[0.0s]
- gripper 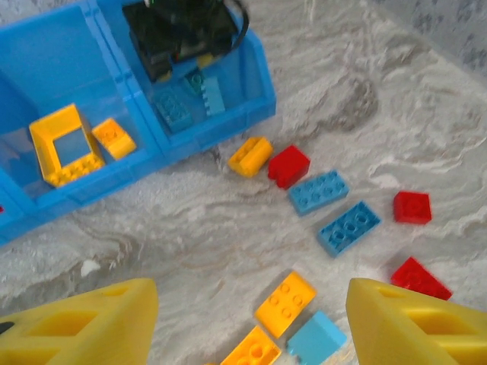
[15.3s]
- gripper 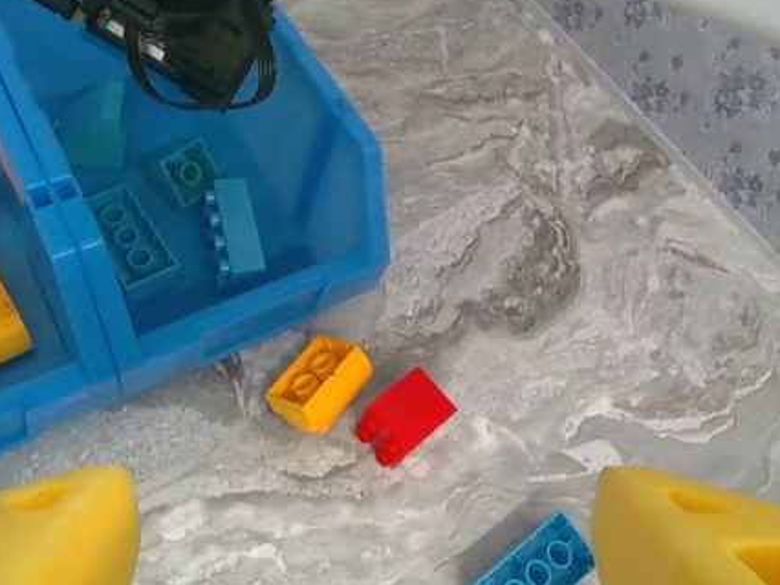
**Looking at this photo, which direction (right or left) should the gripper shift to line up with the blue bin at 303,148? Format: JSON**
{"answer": "left"}

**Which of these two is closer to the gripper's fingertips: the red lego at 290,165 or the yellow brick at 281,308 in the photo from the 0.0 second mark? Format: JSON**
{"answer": "yellow brick"}

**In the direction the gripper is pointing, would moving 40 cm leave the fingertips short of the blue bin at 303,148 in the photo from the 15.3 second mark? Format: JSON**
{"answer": false}

